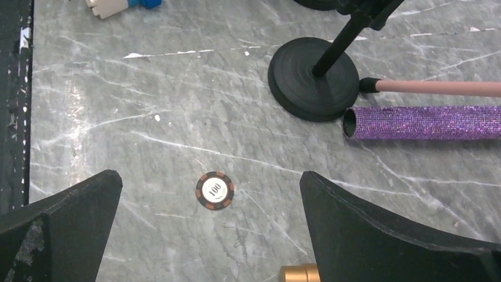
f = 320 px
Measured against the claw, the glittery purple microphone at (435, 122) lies right.
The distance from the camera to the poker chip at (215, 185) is 0.332 m.
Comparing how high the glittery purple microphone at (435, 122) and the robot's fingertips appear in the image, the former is higher.
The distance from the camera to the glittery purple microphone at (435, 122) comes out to 0.356 m.
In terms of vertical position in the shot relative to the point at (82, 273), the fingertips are further up.
